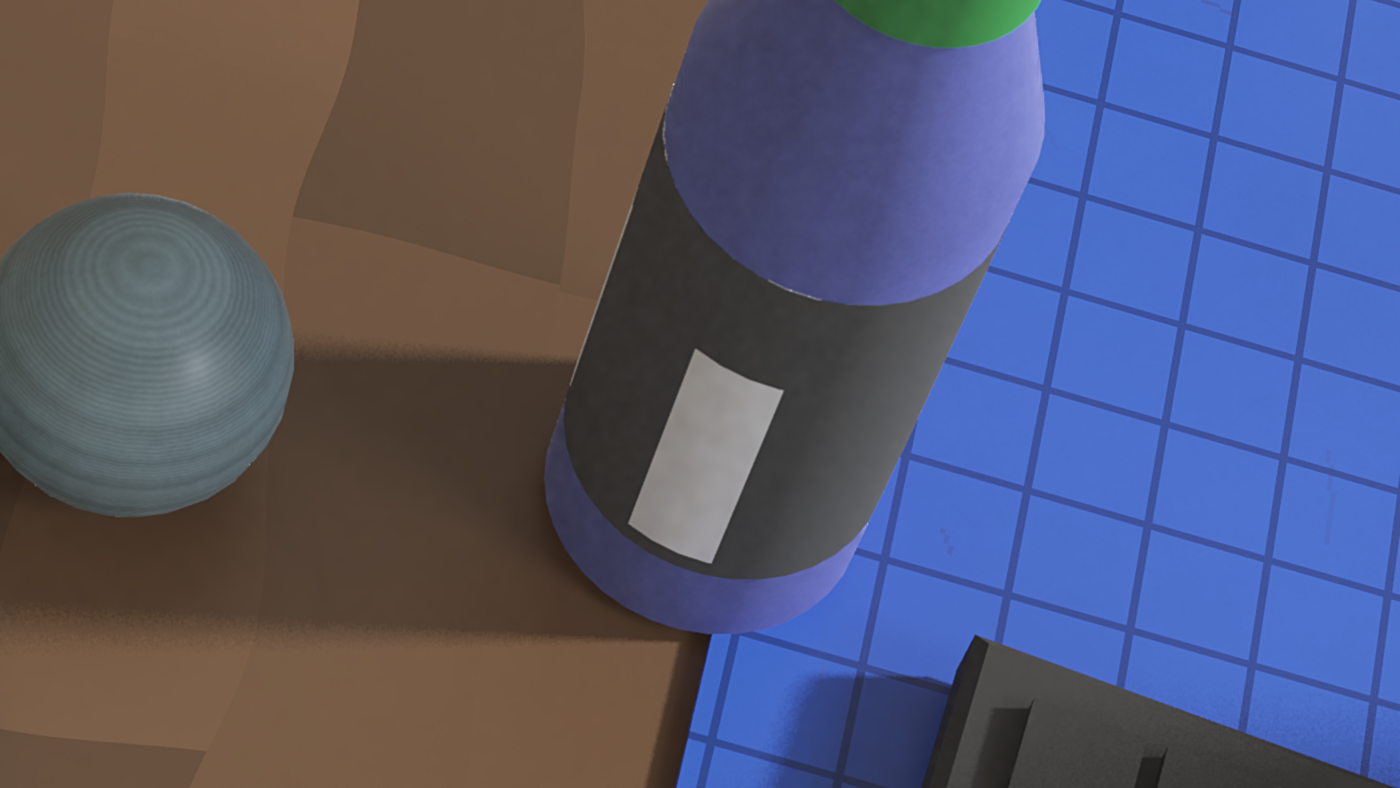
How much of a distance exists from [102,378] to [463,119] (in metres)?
0.098

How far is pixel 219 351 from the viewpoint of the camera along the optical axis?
597mm

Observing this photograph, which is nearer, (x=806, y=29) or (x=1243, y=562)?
(x=806, y=29)

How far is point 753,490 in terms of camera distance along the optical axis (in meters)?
0.601

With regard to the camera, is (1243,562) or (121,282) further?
(1243,562)

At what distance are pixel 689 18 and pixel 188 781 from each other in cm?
15.2

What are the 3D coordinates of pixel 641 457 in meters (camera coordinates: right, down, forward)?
(-0.008, 0.008, 0.606)

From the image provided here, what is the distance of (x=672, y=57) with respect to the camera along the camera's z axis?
0.688 m

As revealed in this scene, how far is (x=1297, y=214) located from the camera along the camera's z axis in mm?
693

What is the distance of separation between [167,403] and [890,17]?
0.119 meters

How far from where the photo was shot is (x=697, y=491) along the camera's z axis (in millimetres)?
604

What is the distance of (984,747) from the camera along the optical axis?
61.5cm

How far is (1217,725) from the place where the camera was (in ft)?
2.053

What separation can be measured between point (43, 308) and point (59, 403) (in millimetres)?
12

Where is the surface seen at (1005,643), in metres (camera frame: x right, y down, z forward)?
(0.042, 0.034, 0.641)

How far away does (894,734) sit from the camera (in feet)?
2.066
